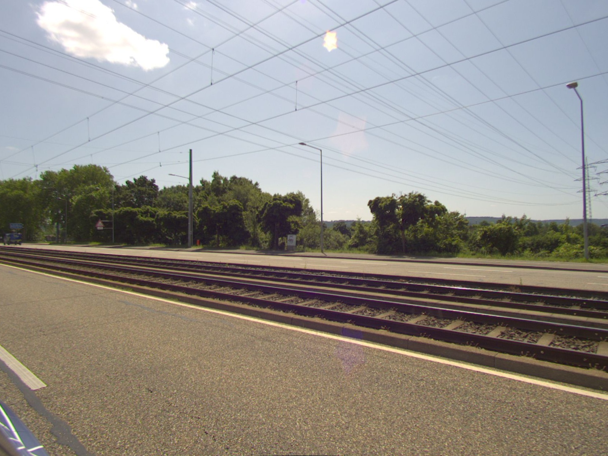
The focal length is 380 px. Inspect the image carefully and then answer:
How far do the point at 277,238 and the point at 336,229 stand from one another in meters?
11.7

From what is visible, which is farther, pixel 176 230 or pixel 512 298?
pixel 176 230

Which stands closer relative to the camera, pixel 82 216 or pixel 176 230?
pixel 176 230

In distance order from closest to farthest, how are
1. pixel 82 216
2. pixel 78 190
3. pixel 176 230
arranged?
pixel 176 230, pixel 82 216, pixel 78 190

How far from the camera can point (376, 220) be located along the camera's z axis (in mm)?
29568

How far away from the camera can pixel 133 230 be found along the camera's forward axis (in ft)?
178

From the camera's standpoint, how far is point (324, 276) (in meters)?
13.4

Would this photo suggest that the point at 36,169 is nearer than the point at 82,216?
Yes

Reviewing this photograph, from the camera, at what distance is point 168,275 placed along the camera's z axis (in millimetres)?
14581

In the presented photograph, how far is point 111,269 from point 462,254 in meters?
19.8

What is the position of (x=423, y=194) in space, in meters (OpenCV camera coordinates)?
(8.02, -2.19, 25.42)

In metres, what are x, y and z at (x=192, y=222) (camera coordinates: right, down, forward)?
(-13.48, -0.71, 45.98)

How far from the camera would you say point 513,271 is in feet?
52.2

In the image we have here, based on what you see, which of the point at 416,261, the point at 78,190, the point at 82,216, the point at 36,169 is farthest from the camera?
the point at 78,190

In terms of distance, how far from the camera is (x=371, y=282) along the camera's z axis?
37.5ft

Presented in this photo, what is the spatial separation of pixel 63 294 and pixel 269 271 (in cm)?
739

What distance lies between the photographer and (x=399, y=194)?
26.3 m

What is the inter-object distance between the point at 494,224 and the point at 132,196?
208ft

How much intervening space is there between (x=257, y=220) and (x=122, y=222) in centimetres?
2820

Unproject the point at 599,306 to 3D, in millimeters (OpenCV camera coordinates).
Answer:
(6163, 1585, 7894)

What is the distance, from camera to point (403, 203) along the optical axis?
992 inches

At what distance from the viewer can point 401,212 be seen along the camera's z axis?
2770 cm

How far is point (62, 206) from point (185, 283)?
7984cm
